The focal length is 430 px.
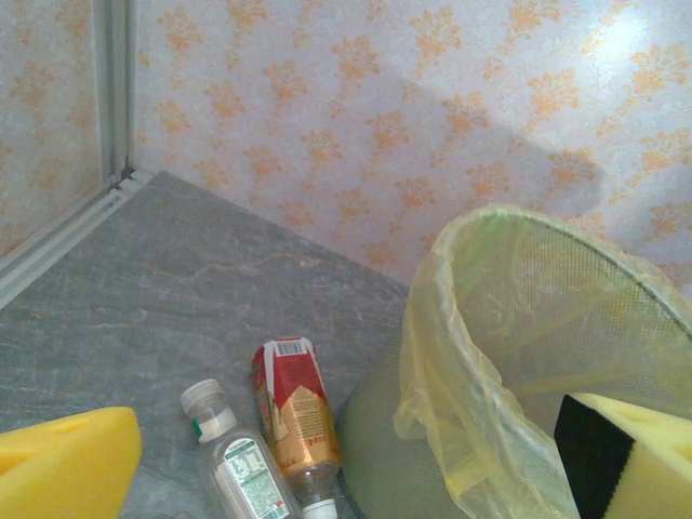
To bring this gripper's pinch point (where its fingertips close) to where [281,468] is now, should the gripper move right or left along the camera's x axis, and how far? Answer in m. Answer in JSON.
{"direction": "left", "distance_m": 0.057}

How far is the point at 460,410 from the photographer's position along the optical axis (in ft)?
0.832

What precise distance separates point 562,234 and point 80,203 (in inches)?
24.64

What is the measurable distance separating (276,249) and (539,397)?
1.312 feet

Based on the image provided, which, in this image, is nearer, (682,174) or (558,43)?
(558,43)

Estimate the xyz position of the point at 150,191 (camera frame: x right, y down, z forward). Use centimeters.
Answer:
(-28.2, -10.2, 63.0)

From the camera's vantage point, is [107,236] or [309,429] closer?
[309,429]

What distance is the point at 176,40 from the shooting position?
53.0 cm

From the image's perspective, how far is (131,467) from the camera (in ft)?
0.303

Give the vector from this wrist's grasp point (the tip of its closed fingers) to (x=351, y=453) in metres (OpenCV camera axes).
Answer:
(0.010, 0.159, 0.332)

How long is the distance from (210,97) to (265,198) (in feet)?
0.528

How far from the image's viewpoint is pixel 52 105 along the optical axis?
0.500 metres

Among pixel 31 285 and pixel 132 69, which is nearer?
pixel 31 285

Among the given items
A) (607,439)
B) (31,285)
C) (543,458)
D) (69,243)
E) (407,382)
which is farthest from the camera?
(69,243)

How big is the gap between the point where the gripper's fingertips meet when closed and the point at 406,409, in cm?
21.3

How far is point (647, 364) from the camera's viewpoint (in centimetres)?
39.0

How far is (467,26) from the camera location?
1.445ft

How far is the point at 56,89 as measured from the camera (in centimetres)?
49.6

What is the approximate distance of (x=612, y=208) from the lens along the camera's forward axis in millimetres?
524

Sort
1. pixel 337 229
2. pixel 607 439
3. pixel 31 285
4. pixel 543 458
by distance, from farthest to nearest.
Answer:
pixel 337 229
pixel 31 285
pixel 543 458
pixel 607 439

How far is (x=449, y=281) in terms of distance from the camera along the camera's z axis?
0.925ft

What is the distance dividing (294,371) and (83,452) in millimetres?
380

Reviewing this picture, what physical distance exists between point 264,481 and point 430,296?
233mm

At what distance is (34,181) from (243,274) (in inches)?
11.18

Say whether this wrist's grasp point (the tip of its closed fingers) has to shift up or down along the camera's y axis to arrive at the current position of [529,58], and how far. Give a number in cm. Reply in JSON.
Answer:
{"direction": "up", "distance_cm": 24.7}

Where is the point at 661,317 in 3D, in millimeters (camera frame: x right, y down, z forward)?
(289, 51, 380)

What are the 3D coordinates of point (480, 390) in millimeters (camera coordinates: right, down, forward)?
(79, 73, 239)
